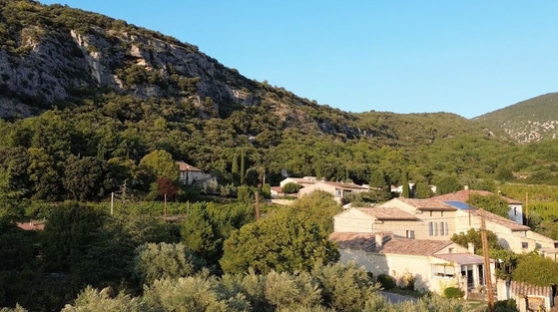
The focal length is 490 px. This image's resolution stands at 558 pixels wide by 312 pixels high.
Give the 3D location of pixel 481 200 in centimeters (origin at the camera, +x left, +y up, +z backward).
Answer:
(-1683, -373, -4095)

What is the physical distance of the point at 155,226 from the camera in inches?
1057

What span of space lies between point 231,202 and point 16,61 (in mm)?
42468

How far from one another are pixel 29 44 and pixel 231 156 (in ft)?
126

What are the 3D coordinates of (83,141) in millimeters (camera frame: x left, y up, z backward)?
(19819, 1512, -48634)

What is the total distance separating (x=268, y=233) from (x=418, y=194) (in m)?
36.6

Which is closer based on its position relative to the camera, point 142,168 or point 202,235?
point 202,235

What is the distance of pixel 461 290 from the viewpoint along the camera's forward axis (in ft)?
77.6

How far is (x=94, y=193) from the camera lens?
37992 mm

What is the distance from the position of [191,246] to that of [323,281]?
1174 cm

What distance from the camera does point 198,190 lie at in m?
45.9

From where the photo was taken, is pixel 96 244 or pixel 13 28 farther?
pixel 13 28

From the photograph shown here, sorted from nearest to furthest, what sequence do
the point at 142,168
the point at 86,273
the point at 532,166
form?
1. the point at 86,273
2. the point at 142,168
3. the point at 532,166

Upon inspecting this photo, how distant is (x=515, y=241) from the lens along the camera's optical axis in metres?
31.5

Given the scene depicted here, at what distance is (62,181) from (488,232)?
99.6ft

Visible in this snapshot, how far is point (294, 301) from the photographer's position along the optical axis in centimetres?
1457

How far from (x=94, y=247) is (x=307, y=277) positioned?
12.1 metres

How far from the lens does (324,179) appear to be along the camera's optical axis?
64744mm

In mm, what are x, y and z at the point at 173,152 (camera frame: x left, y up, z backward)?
(12520, 469, -57076)

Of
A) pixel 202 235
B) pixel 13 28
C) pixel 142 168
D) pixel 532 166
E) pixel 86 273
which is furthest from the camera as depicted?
pixel 13 28

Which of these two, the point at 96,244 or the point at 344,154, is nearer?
the point at 96,244

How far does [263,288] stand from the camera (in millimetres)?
15385

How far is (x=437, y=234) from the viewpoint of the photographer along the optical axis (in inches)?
1382
